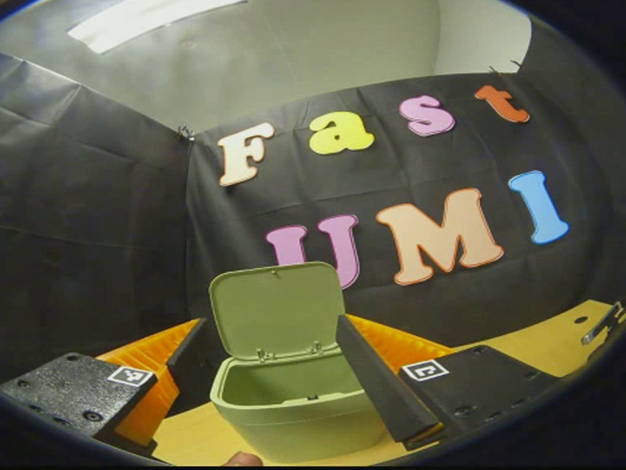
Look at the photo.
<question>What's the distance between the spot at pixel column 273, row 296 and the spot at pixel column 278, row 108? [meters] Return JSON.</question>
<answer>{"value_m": 1.020}</answer>
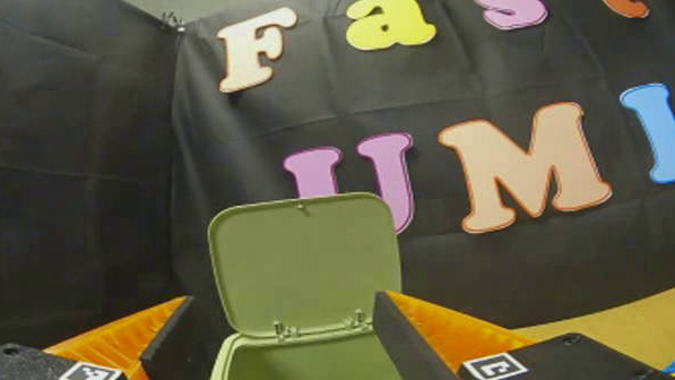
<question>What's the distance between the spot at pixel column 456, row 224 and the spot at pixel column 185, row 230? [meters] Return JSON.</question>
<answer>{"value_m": 0.711}</answer>
